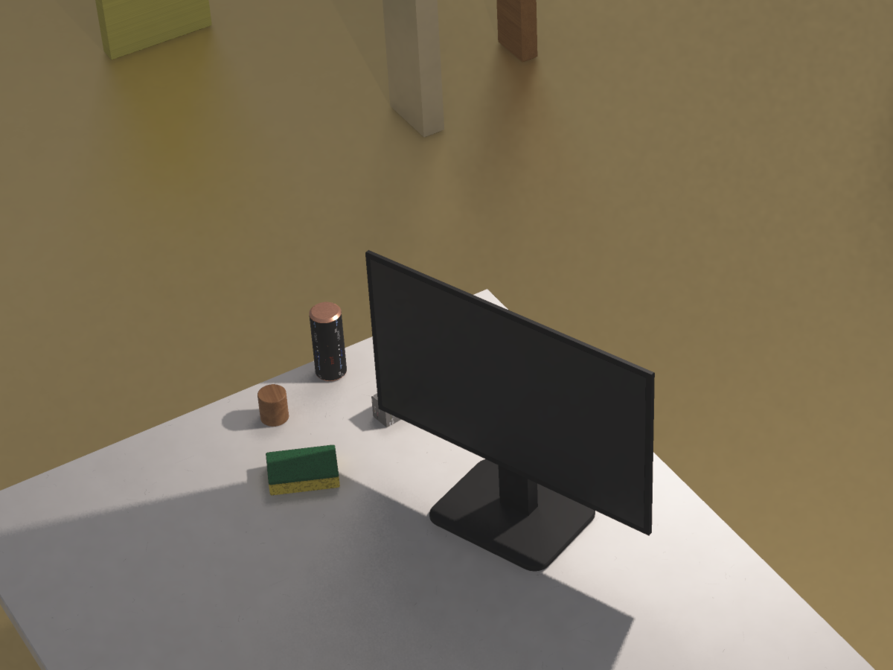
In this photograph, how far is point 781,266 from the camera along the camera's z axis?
17.454ft

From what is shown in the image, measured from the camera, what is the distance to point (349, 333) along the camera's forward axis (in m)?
5.203

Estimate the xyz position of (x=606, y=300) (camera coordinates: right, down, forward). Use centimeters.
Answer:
(36.8, -7.9, 525.4)

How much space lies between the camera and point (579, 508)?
3544 millimetres

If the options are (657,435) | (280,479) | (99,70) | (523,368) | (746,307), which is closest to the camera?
(523,368)

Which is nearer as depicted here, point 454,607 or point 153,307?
point 454,607

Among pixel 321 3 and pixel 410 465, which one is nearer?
pixel 410 465

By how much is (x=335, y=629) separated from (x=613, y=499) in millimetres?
454

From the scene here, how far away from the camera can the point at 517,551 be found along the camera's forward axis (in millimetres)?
3479

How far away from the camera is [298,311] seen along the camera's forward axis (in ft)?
17.299

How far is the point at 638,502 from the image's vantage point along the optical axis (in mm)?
3336

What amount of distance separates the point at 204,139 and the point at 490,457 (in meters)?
2.521

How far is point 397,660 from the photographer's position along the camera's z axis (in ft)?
10.934

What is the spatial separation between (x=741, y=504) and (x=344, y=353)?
1.249m

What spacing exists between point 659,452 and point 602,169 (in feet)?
3.400

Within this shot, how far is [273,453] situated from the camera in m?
3.643

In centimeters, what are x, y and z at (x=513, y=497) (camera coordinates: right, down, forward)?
(10.3, 25.1, 353.6)
